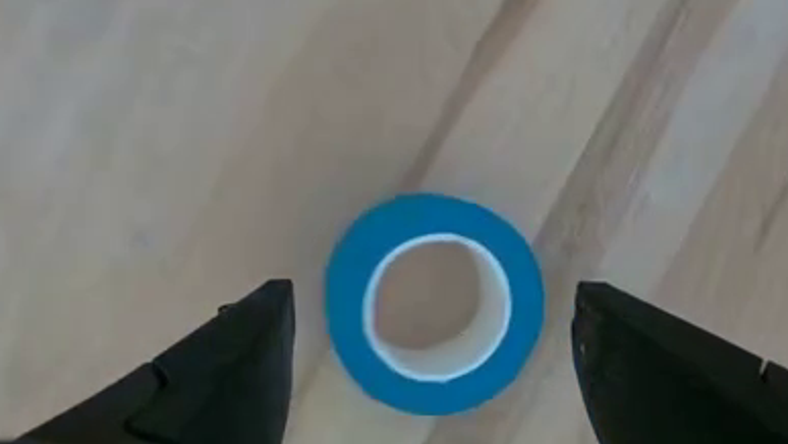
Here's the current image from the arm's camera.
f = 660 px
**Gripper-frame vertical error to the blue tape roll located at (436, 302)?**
down: 5.1 cm

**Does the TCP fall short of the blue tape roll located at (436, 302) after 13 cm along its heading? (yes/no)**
no

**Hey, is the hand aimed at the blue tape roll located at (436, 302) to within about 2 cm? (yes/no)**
no

